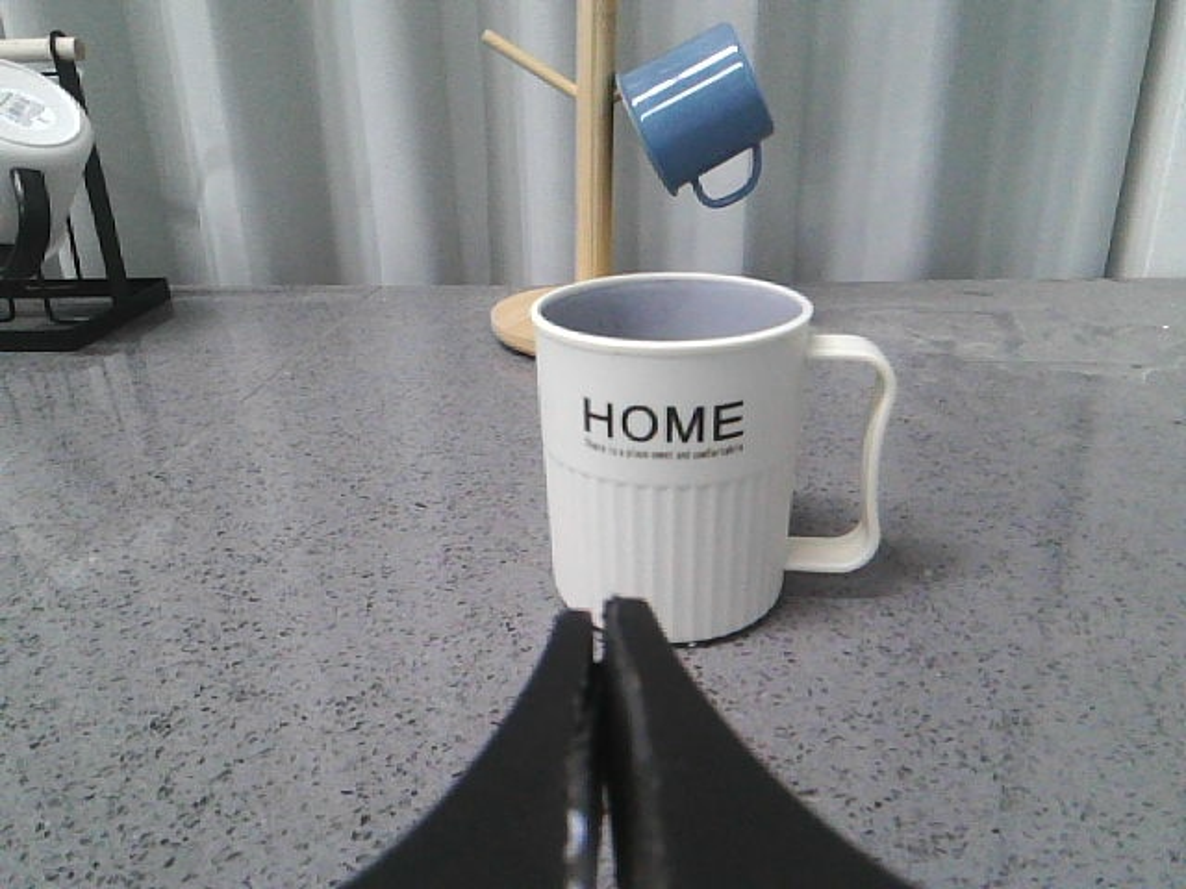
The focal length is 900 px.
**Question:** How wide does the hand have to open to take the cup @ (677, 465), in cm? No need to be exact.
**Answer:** I'd put it at 10 centimeters.

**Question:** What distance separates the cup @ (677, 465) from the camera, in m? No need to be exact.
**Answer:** Somewhere near 0.24 meters.

